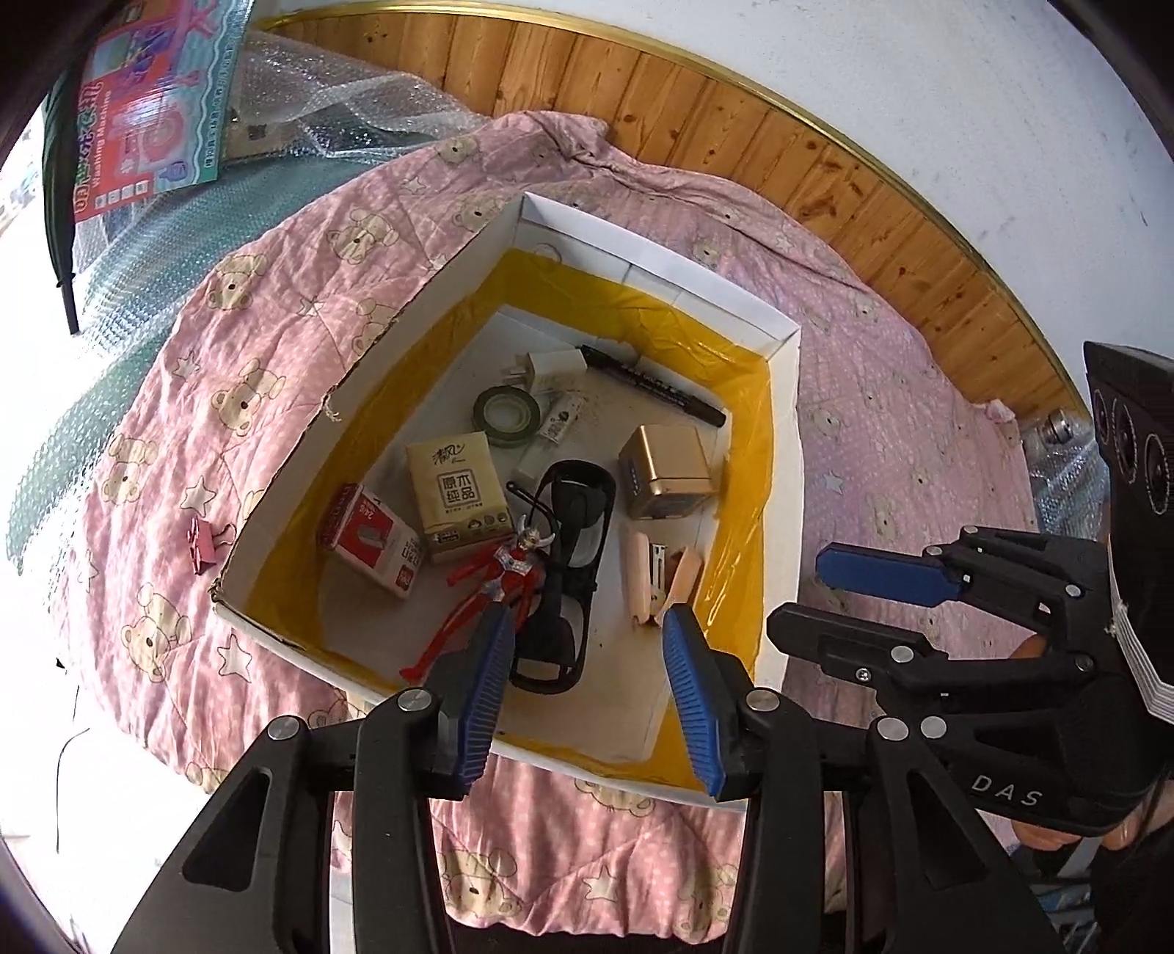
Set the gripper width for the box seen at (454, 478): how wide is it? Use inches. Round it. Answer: 2 in.
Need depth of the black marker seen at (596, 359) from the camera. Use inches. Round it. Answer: 14 in.
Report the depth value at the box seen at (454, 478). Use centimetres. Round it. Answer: 27 cm.
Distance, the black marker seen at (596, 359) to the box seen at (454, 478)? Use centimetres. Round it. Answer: 16 cm.
